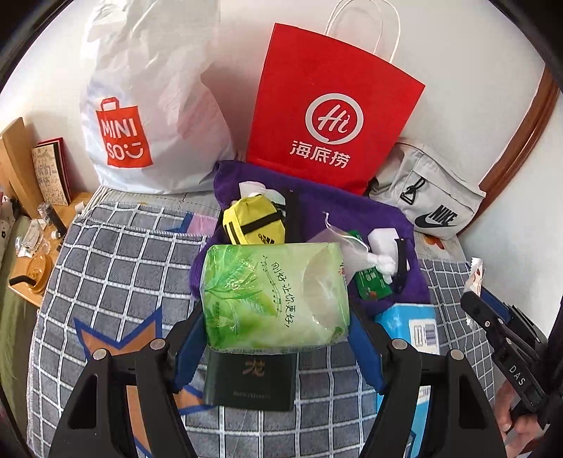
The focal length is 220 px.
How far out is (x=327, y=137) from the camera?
29.4 centimetres

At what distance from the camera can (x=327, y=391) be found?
214 millimetres

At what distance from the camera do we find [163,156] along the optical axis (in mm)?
226

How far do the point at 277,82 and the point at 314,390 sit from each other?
1.280ft

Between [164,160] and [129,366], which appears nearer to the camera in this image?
[129,366]

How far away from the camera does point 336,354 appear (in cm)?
24.5

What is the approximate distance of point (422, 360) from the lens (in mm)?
65

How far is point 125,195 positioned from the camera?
28.8 cm

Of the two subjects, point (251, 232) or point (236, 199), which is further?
point (236, 199)

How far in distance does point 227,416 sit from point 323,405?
0.113m

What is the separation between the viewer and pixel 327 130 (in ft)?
0.928

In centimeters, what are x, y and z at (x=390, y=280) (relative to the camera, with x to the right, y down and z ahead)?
(17.5, 5.5, 30.3)

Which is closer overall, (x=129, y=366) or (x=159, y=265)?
(x=129, y=366)

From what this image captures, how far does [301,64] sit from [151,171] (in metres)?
0.241

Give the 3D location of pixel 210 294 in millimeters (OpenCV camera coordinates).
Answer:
(-33, 24, 100)

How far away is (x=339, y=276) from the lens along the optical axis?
0.351ft

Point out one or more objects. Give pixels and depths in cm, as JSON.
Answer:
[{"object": "checked blanket", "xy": [116, 254], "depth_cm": 23.9}, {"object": "green tissue pack", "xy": [274, 296], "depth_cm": 10.0}, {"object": "dark green box", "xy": [252, 381], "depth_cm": 15.6}, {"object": "white plastic bag", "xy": [148, 106], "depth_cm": 16.3}]

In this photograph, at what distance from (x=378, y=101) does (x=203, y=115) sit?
0.788ft
